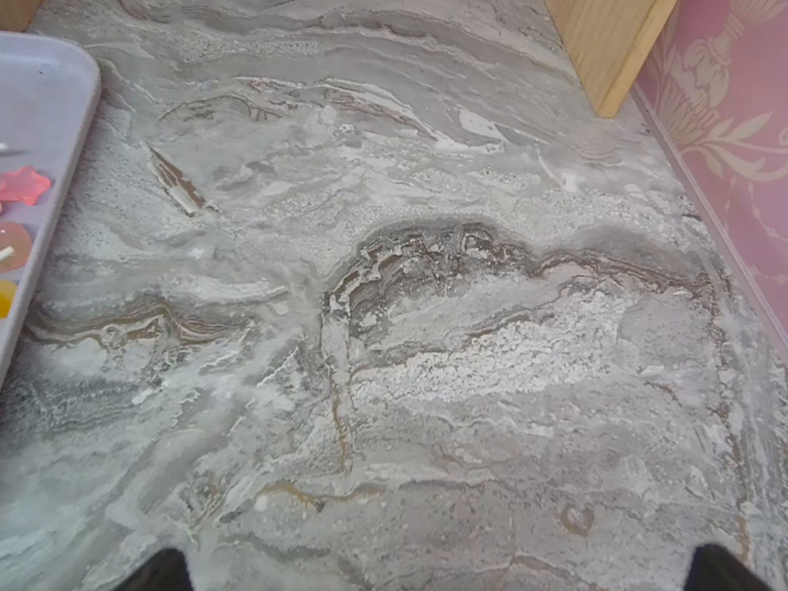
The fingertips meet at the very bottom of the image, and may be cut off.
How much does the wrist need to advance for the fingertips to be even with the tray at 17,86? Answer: 0.227 metres
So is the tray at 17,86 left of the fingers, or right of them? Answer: left
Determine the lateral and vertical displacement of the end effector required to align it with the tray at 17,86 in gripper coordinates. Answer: left: 0.226 metres and up: 0.054 metres
